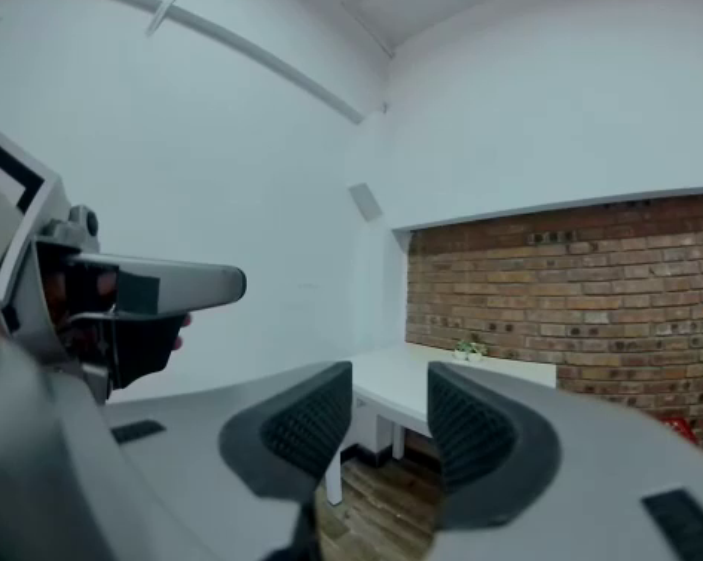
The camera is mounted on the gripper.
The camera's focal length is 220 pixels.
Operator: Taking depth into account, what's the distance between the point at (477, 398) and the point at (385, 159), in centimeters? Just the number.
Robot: 140.0
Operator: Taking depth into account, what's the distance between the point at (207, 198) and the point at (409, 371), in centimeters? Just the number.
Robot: 103.2
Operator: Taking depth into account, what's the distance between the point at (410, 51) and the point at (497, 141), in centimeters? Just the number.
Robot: 125.6
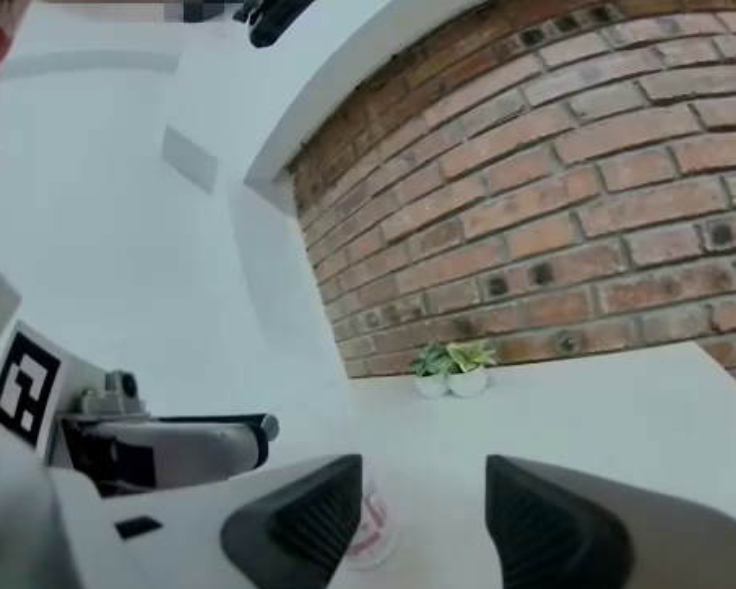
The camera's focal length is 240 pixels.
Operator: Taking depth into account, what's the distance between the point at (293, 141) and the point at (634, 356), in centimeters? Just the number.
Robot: 85.6
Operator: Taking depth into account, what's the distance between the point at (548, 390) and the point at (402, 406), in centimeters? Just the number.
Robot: 23.4
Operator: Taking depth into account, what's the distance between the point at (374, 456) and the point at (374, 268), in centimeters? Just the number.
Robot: 40.9
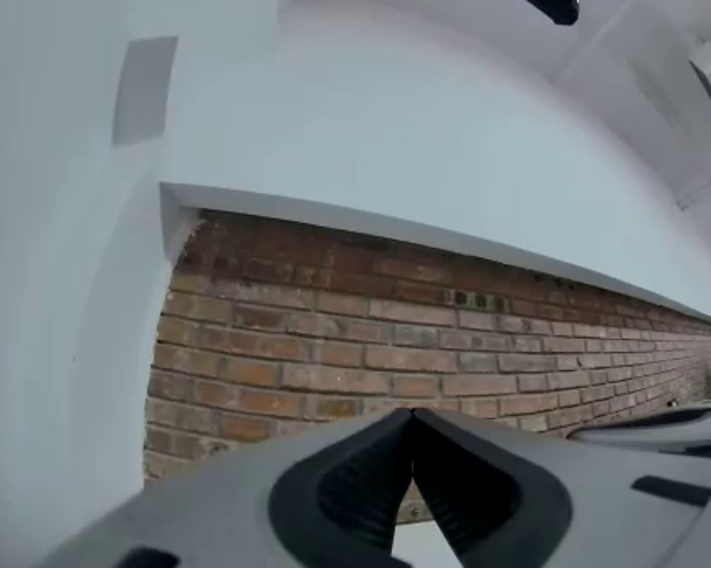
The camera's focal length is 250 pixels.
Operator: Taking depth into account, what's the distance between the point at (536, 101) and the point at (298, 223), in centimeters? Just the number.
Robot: 141.2
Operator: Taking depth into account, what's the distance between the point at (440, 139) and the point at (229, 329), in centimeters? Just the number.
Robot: 72.8
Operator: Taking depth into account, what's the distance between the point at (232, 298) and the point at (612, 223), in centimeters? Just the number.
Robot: 136.6
